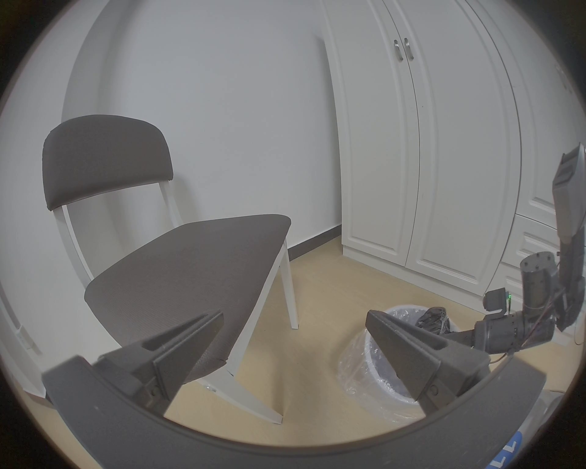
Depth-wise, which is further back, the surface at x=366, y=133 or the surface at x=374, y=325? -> The surface at x=366, y=133.
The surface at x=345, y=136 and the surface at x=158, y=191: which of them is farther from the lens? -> The surface at x=345, y=136.
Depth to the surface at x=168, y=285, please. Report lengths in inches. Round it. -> 6 inches.
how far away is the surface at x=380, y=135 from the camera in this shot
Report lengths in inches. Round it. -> 22 inches.
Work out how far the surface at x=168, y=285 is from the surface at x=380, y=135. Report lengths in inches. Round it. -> 33 inches.
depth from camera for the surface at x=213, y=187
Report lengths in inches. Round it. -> 24 inches.
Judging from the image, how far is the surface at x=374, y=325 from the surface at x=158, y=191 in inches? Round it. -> 29 inches.
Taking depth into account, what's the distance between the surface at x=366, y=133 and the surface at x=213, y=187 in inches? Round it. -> 28 inches.
